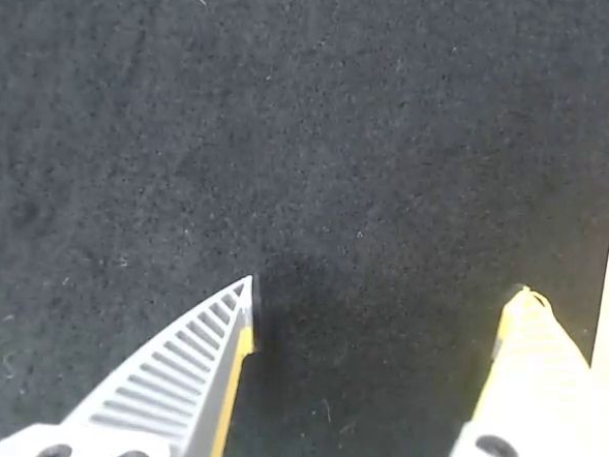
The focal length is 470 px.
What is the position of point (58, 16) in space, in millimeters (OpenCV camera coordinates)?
(-74, -64, 137)

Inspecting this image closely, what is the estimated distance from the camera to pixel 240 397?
13.6 centimetres

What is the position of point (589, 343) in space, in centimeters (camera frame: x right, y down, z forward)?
(8.8, 3.6, 15.1)

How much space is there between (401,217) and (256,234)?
45 mm

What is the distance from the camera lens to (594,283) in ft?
0.50

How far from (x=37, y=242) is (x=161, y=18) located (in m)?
0.08

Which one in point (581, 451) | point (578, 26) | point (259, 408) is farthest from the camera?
point (578, 26)

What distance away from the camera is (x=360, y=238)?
0.14 m

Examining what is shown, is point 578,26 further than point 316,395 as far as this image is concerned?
Yes

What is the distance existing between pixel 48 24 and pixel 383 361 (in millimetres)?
142

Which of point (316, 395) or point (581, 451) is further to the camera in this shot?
point (316, 395)

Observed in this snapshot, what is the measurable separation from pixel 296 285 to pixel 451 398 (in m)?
0.06

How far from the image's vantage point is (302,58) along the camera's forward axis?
5.75 inches

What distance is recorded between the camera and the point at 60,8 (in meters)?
0.14

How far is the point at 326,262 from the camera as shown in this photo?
5.59 inches

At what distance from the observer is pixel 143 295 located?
134 mm

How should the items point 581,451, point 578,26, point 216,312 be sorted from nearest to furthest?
point 581,451
point 216,312
point 578,26

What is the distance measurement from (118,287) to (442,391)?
100 mm

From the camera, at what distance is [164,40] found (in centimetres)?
14.1

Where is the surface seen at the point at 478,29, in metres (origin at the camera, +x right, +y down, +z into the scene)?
(0.056, -0.064, 0.154)

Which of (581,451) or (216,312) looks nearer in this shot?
(581,451)

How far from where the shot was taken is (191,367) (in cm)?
9.3

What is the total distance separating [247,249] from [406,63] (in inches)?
3.05
